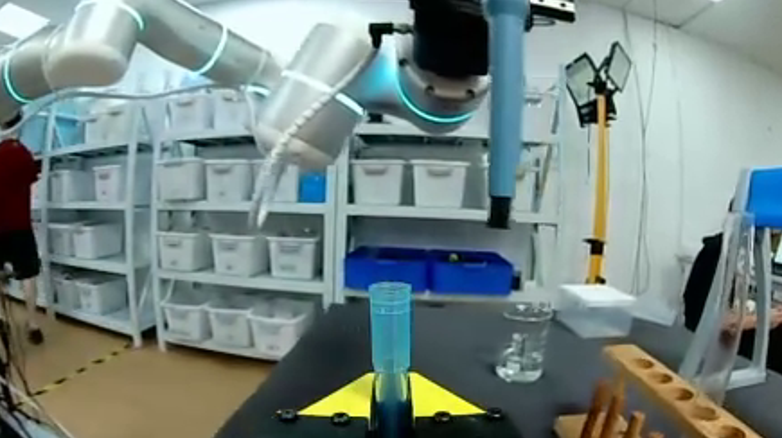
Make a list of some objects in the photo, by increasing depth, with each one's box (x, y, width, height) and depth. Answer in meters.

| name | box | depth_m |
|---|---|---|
| white storage bin | [555, 285, 80, 54] | 0.544 |
| blue storage bin | [430, 251, 84, 45] | 1.822 |
| blue storage bin | [345, 246, 85, 47] | 1.873 |
| white storage bin | [412, 160, 57, 48] | 1.889 |
| white storage bin | [156, 158, 49, 43] | 1.906 |
| white storage bin | [351, 160, 53, 46] | 1.943 |
| white storage bin | [250, 300, 63, 59] | 1.952 |
| blue storage bin | [298, 172, 29, 31] | 1.970 |
| white metal shelf | [156, 269, 169, 25] | 1.971 |
| white storage bin | [207, 296, 46, 52] | 1.978 |
| white storage bin | [210, 233, 58, 43] | 1.981 |
| white storage bin | [205, 158, 48, 45] | 1.984 |
| white storage bin | [158, 232, 54, 41] | 1.988 |
| white storage bin | [268, 237, 52, 43] | 2.004 |
| white storage bin | [76, 275, 52, 39] | 2.125 |
| white storage bin | [74, 223, 50, 35] | 2.189 |

